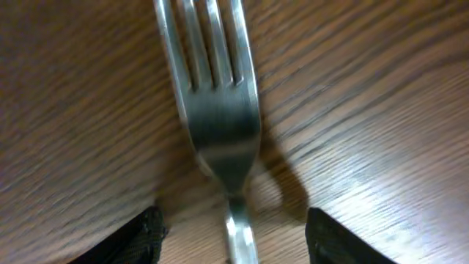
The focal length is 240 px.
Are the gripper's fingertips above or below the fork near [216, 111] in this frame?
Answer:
below
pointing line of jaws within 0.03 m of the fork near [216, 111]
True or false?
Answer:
false
